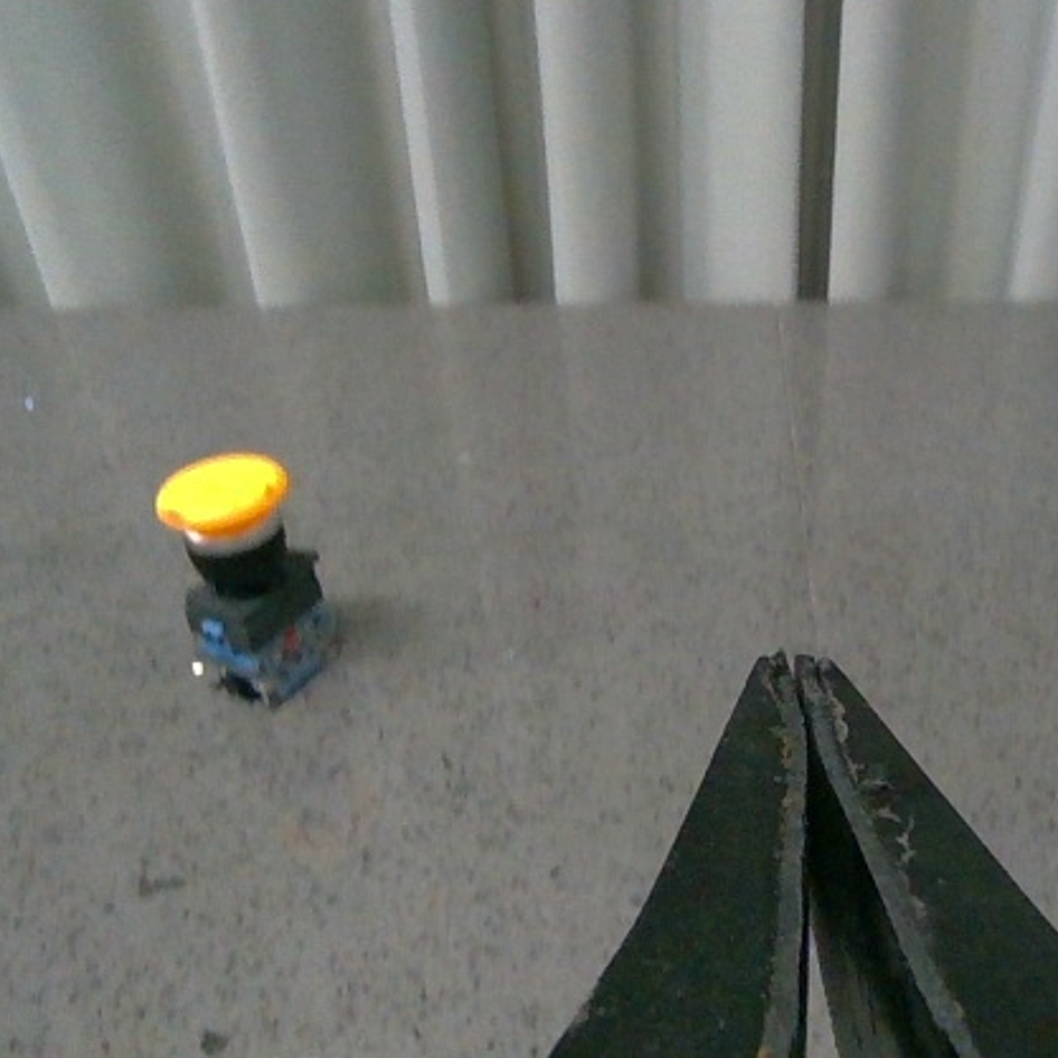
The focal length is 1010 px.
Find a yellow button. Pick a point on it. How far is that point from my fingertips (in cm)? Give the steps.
Where the fingertips would meet: at (755, 687), depth ≈ 10.0 cm
Yellow button: at (227, 493), depth ≈ 30.4 cm
Ahead = object depth - fingertip depth = 30.4 - 10.0 = 20.4 cm
Right of the fingertips ≈ -14.4 cm
Down from the fingertips ≈ -1.3 cm
Distance = √(ahead² + right² + down²) = √(20.4² + (-14.4)² + (-1.3)²) = 25.0 cm
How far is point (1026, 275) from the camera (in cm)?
64.8
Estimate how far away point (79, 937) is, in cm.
26.1
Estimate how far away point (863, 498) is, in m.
0.444
